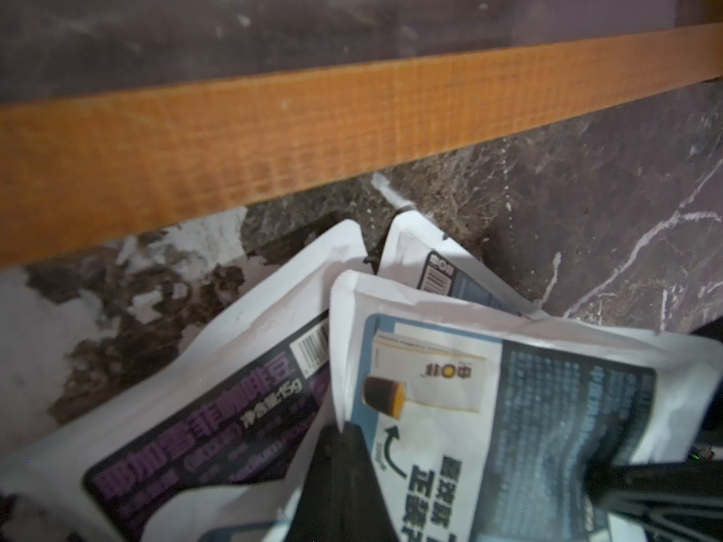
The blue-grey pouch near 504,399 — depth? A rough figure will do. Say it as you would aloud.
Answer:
four inches
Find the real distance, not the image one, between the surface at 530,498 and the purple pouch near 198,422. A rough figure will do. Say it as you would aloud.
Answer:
four inches
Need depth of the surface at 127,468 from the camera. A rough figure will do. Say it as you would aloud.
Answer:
three inches
